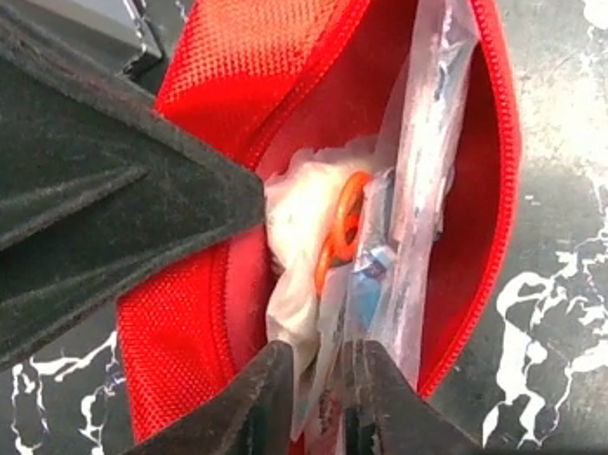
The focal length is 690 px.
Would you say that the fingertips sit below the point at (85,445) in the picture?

No.

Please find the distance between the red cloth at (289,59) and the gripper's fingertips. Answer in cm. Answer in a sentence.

The distance separating the red cloth from the fingertips is 6.2 centimeters.

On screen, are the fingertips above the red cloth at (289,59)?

No.

